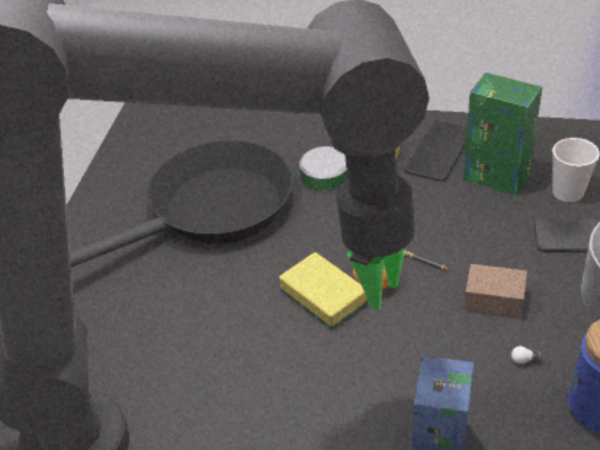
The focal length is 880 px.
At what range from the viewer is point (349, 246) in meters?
0.991

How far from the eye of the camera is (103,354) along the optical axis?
1.269 meters

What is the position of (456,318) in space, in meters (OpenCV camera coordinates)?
(0.228, 0.136, 1.272)

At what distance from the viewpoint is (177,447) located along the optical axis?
1.140 metres

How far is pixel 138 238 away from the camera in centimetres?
138.7

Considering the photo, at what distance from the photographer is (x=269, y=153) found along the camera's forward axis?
152.7 centimetres

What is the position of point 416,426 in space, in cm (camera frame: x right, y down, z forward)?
(13.9, 24.1, 104.0)

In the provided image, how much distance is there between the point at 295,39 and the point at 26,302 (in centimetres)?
38.6

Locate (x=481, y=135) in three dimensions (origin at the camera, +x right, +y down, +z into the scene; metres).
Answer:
(0.291, -0.143, 1.424)

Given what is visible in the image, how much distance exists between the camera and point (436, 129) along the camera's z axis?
1.597m

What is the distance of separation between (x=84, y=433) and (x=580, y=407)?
625 mm

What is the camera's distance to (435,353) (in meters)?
1.226

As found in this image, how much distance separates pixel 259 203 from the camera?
4.877 feet

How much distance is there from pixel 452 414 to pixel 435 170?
59.5 centimetres

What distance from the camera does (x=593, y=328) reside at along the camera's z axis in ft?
3.483
